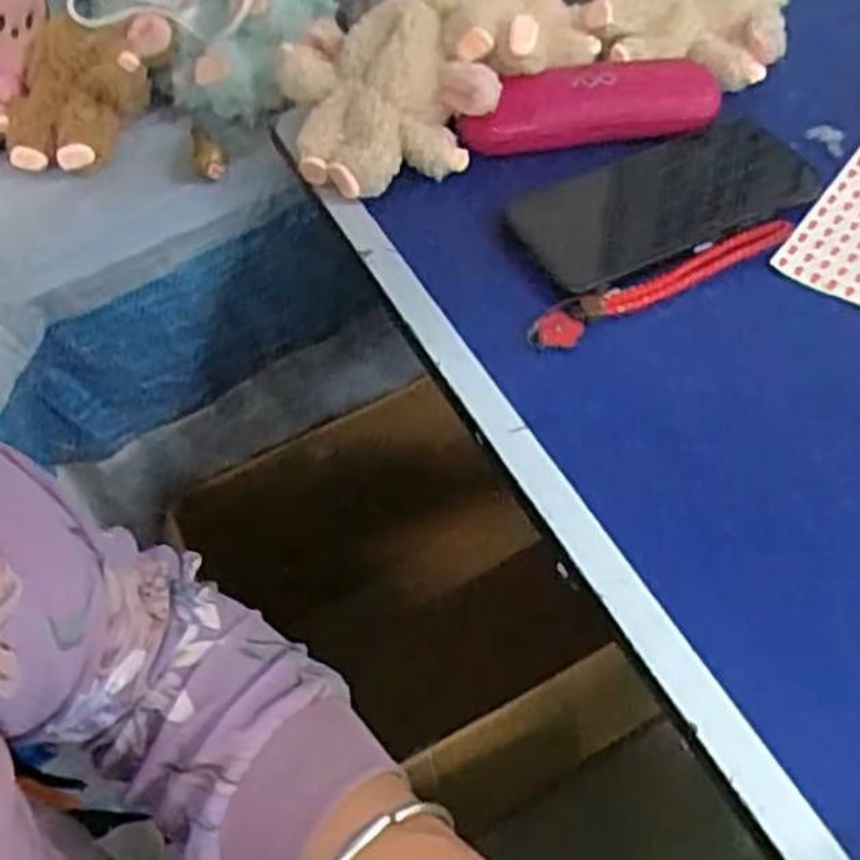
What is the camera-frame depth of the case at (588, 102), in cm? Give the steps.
Opposite edges: (456, 121), (719, 89)
Real size parallel to the image plane ≈ 15.8 cm
Size in the image = √((719 - 456)² + (121 - 89)²) = 265 px
Focal length ≈ 890 px
Depth = focal length × real size / size in the image = 890 × 15.8 / 265 = 53.1 cm
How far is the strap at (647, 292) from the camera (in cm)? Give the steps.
Opposite edges: (533, 343), (785, 220)
Real size parallel to the image plane ≈ 14.5 cm
Size in the image = √((785 - 533)² + (343 - 220)²) = 280 px
Depth = focal length × real size / size in the image = 890 × 14.5 / 280 = 46.1 cm
